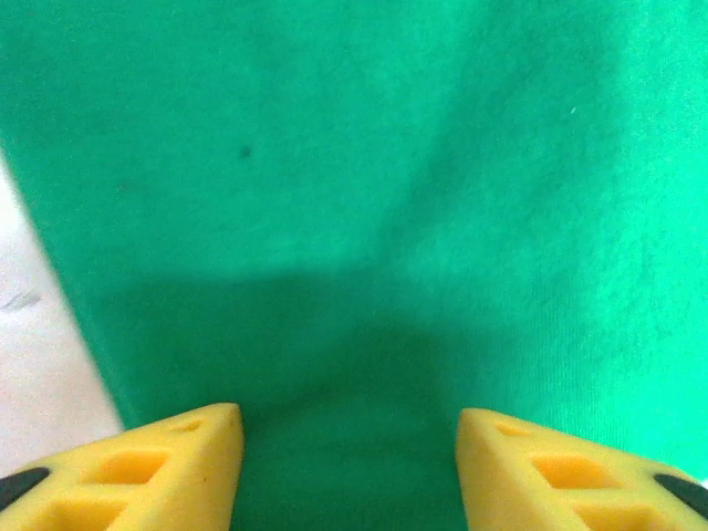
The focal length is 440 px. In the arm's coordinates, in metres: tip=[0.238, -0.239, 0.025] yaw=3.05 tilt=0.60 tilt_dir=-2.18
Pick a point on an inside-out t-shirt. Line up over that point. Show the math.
Inside-out t-shirt: at (387, 166)
Spot straight below the gripper: (340, 418)
Offset right in the image ~ 0.009 m
Offset up in the image ~ 0.058 m
Image right, in the arm's axes = (cos(yaw), sin(yaw)) = (cos(3.05), sin(3.05)) = (-0.996, 0.091)
Image up, in the arm's axes = (-sin(yaw), cos(yaw)) = (-0.091, -0.996)
Move = offset right * image right + offset up * image up = 0.009 * (-0.996, 0.091) + 0.058 * (-0.091, -0.996) = (-0.014, -0.057) m
New position = tip + move = (0.238, -0.239) + (-0.014, -0.057) = (0.224, -0.296) m
Length of the move = sqrt((-0.014)**2 + (-0.057)**2) = 0.059 m
Lined up before the move (within 0.02 m)? 0.059 >= 0.02, so no
